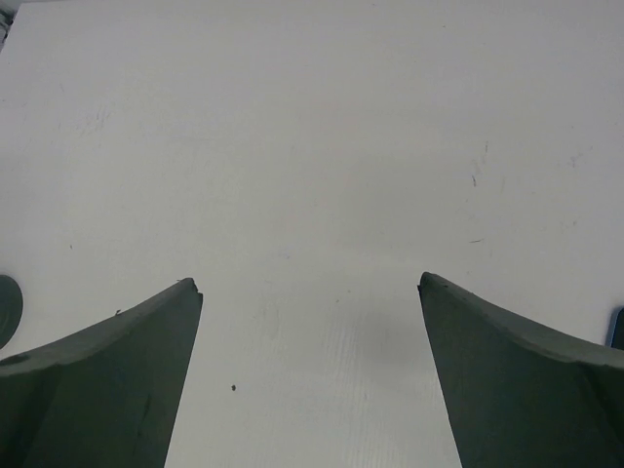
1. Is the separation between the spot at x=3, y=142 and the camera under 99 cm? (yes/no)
yes
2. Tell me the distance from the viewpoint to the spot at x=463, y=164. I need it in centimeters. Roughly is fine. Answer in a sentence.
The distance from the camera to the spot at x=463, y=164 is 42 cm.
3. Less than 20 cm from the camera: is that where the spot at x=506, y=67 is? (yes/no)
no
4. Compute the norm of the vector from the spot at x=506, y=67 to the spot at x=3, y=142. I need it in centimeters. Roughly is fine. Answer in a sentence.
Taking depth into account, the spot at x=506, y=67 and the spot at x=3, y=142 are 75 cm apart.
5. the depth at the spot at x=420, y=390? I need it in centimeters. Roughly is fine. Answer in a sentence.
From the lens, the spot at x=420, y=390 is about 37 cm away.
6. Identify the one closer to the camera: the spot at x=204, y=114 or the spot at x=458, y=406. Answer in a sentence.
The nearer to the camera, of the spot at x=204, y=114 and the spot at x=458, y=406, is the spot at x=458, y=406.
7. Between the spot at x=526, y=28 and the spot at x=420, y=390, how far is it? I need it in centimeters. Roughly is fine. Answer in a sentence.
The distance separating the spot at x=420, y=390 and the spot at x=526, y=28 is roughly 43 cm.
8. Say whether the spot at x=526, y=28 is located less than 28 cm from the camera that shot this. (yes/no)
no
